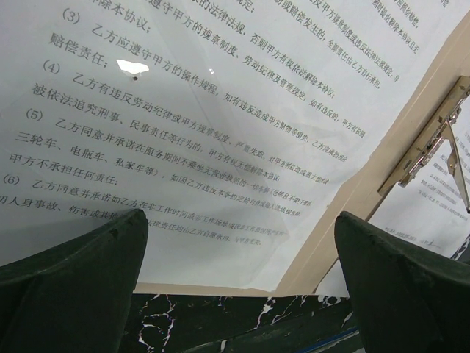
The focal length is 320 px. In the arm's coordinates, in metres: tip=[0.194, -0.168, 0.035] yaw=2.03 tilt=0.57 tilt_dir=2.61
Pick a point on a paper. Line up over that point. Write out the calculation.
Paper: pixel (199, 112)
Going straight down, the gripper lands at: (221, 194)
Gap right in the picture ≈ -0.009 m
Gap up in the picture ≈ 0.047 m
Picture right, in the arm's axes = (cos(yaw), sin(yaw)) = (cos(2.03), sin(2.03)) = (-0.443, 0.896)
Picture up, in the arm's axes = (-sin(yaw), cos(yaw)) = (-0.896, -0.443)
Move = gap right * picture right + gap up * picture up = -0.009 * (-0.443, 0.896) + 0.047 * (-0.896, -0.443) = (-0.038, -0.029) m
Goal = tip + move = (0.194, -0.168) + (-0.038, -0.029) = (0.156, -0.197) m
Length of the move = sqrt((-0.038)^2 + (-0.029)^2) = 0.048 m
Lined up before the move (within 0.02 m)? 0.048 >= 0.02, so no
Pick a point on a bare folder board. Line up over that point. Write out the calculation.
Bare folder board: pixel (469, 43)
Going straight down, the gripper lands at: (221, 194)
Gap right in the picture ≈ 0.173 m
Gap up in the picture ≈ 0.062 m
Picture right, in the arm's axes = (cos(yaw), sin(yaw)) = (cos(2.03), sin(2.03)) = (-0.443, 0.896)
Picture up, in the arm's axes = (-sin(yaw), cos(yaw)) = (-0.896, -0.443)
Move = gap right * picture right + gap up * picture up = 0.173 * (-0.443, 0.896) + 0.062 * (-0.896, -0.443) = (-0.132, 0.128) m
Goal = tip + move = (0.194, -0.168) + (-0.132, 0.128) = (0.062, -0.040) m
Length of the move = sqrt((-0.132)^2 + 0.128^2) = 0.184 m
Lined up before the move (within 0.02 m)? 0.184 >= 0.02, so no
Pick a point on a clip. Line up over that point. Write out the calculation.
Clip: pixel (437, 132)
Going straight down, the gripper lands at: (221, 194)
Gap right in the picture ≈ 0.169 m
Gap up in the picture ≈ 0.001 m
Picture right, in the arm's axes = (cos(yaw), sin(yaw)) = (cos(2.03), sin(2.03)) = (-0.443, 0.896)
Picture up, in the arm's axes = (-sin(yaw), cos(yaw)) = (-0.896, -0.443)
Move = gap right * picture right + gap up * picture up = 0.169 * (-0.443, 0.896) + 0.001 * (-0.896, -0.443) = (-0.076, 0.151) m
Goal = tip + move = (0.194, -0.168) + (-0.076, 0.151) = (0.118, -0.017) m
Length of the move = sqrt((-0.076)^2 + 0.151^2) = 0.169 m
Lined up before the move (within 0.02 m)? 0.169 >= 0.02, so no
